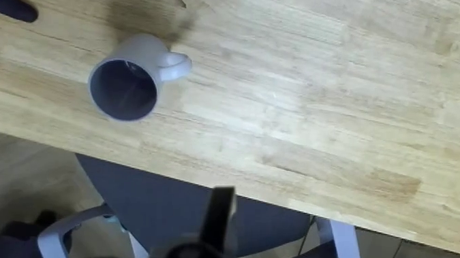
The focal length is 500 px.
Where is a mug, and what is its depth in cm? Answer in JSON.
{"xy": [142, 64], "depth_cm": 58.8}
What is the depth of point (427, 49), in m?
0.711
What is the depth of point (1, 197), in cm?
166.0
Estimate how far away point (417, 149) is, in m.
0.791
